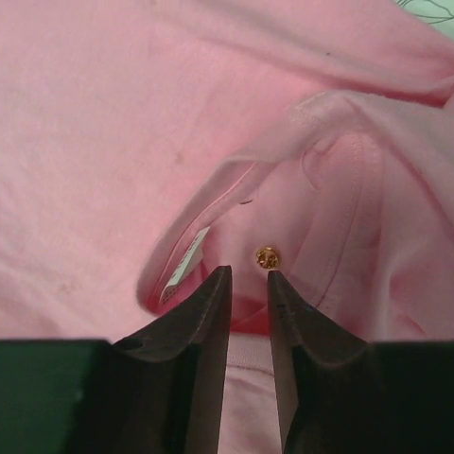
How far left or right of the fingertips is the white label at pixel (194,255) in mm? A rough figure will do. Return JSON. Use signs: + is right.
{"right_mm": -24}

Quick one: fingertip distance to the garment at pixel (393,158) in mm? A rough figure will do. Return JSON.
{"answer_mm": 69}

How far is it, along the gripper's heading, from the fingertips to the white label at pixel (194,255) in mm? A rough figure will do. Return JSON.
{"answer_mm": 13}

